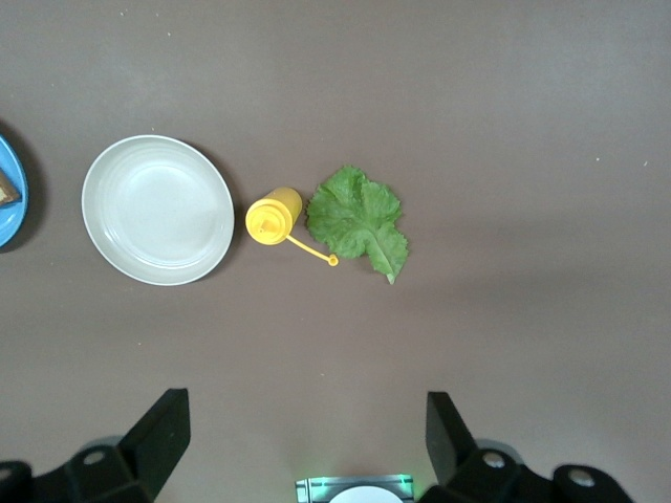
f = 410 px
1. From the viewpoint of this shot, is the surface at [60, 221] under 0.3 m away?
no
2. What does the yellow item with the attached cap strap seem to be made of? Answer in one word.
Plastic
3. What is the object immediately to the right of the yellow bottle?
A green lettuce leaf
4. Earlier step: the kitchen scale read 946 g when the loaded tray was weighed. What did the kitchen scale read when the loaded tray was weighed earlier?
The kitchen scale read 946 g.
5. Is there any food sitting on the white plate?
No, it's empty
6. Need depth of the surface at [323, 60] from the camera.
0.496 m
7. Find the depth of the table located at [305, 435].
0.647 m
